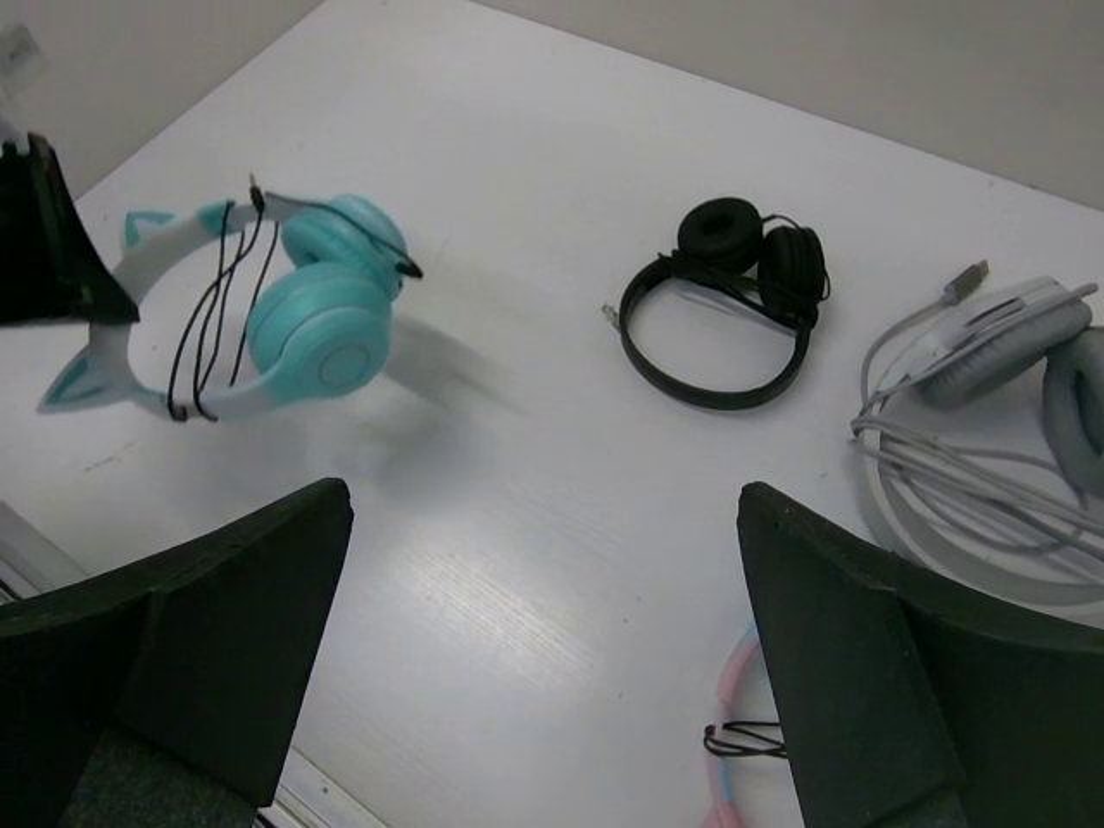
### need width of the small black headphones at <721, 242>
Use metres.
0.143 metres.

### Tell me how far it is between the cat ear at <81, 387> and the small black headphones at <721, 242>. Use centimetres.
44.6 centimetres.

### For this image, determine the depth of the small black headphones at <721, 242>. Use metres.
0.526 metres.

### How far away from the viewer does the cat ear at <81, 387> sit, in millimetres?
403 millimetres.

